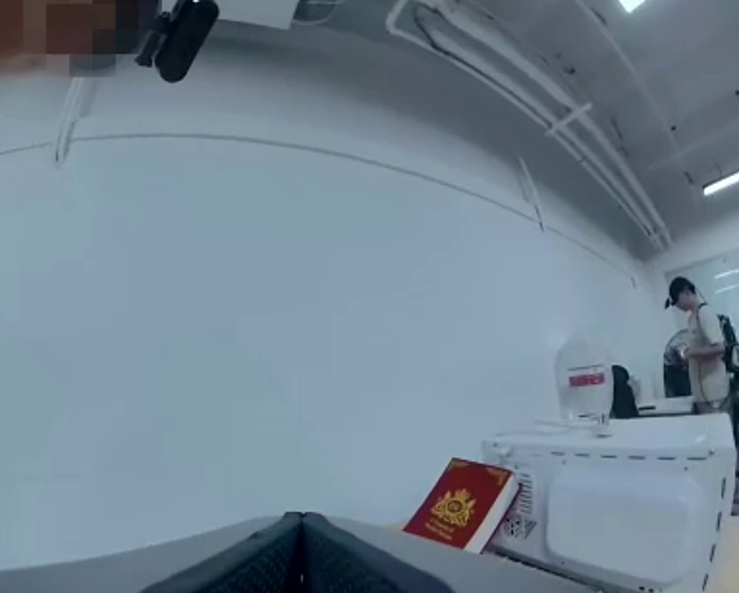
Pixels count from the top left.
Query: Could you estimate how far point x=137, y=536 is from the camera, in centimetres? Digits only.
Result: 43.7
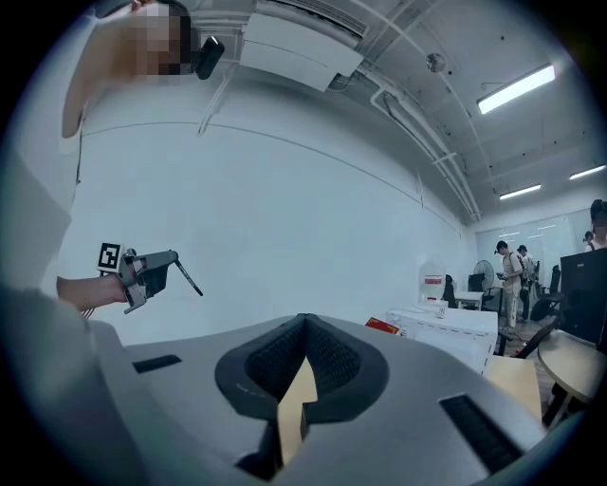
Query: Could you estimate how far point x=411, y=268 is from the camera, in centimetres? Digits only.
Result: 140.0
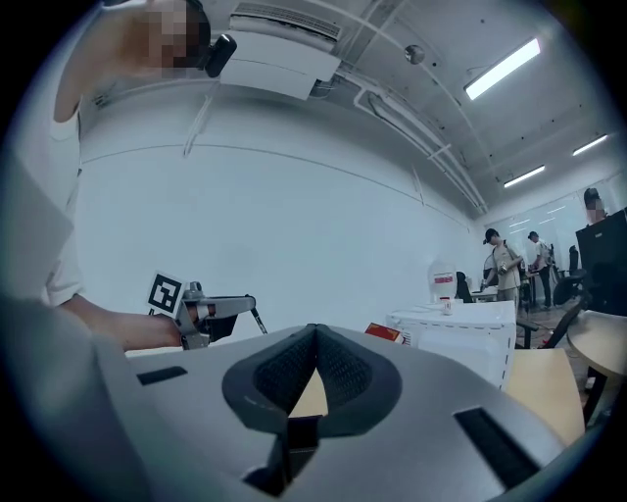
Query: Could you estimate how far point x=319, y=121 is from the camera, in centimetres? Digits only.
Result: 132.5
